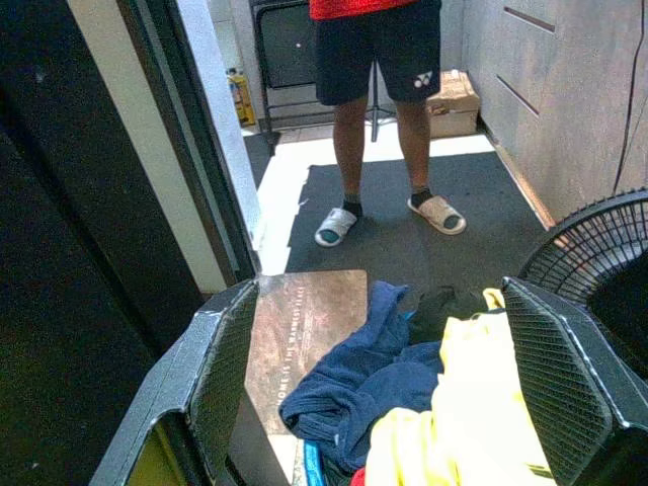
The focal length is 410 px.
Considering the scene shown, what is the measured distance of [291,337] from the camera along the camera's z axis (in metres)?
1.07

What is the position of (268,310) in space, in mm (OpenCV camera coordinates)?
(-168, 185, 1165)

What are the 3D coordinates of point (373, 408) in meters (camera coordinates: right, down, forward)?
(0.040, 0.145, 0.364)

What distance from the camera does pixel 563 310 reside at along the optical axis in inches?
3.45

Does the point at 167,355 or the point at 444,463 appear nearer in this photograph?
the point at 167,355

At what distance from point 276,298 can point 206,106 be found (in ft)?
1.81

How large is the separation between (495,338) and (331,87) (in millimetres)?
969

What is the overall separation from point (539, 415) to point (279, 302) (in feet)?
3.66

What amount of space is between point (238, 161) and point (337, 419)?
97.9cm

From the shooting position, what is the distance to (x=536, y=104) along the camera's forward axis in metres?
1.28

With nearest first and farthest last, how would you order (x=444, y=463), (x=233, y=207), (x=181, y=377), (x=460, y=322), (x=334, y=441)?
1. (x=181, y=377)
2. (x=444, y=463)
3. (x=334, y=441)
4. (x=460, y=322)
5. (x=233, y=207)

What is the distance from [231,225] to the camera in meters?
1.16

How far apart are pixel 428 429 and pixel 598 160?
0.92 meters

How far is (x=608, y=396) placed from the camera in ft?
0.23

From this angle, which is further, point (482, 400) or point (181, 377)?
point (482, 400)

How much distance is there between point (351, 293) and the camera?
117.1cm

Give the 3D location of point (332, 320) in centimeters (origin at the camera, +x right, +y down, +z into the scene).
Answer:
(1.2, 20.2, 110.1)

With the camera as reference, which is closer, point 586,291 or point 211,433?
point 211,433

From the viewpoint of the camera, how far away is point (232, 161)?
1172 millimetres

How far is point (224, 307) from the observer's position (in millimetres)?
92

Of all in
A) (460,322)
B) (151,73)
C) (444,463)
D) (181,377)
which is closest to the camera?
(181,377)

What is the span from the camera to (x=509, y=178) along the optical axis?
1.55 meters

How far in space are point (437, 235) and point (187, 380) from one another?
1.31 metres
